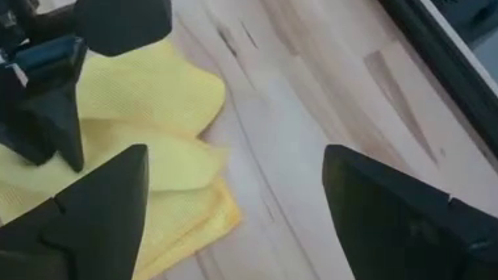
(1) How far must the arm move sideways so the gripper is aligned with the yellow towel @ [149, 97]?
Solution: 4.8 cm left
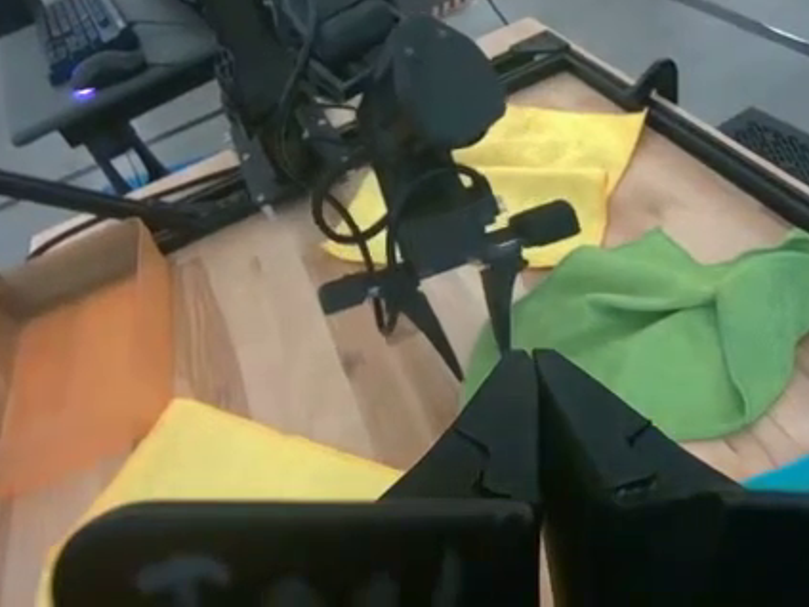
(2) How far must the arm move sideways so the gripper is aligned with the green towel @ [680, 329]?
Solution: 14.9 cm right
